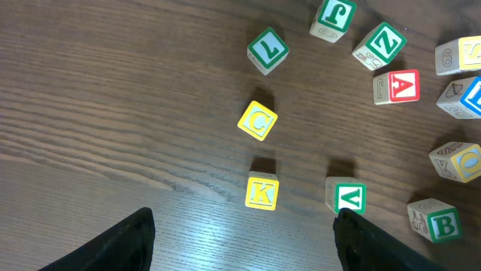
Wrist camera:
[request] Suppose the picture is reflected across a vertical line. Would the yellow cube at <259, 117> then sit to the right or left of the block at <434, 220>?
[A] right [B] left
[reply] [A]
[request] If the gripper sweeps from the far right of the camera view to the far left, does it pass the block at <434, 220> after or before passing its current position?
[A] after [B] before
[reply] [B]
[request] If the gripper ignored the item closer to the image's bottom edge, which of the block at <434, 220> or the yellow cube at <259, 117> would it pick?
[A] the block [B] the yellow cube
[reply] [B]
